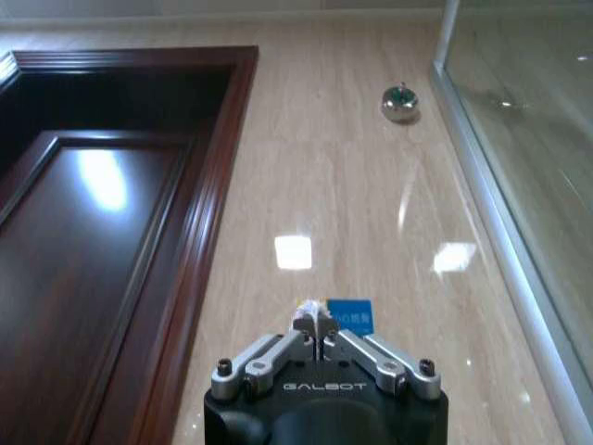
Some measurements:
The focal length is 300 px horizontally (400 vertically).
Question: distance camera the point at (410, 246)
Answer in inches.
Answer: about 21.3 in

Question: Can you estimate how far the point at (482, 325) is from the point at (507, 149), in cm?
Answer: about 28.4 cm

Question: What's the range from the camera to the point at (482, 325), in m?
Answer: about 0.454 m

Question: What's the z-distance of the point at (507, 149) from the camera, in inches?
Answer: about 22.7 in

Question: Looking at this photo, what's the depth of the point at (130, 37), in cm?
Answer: about 108.1 cm

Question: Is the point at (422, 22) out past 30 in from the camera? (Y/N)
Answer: Y

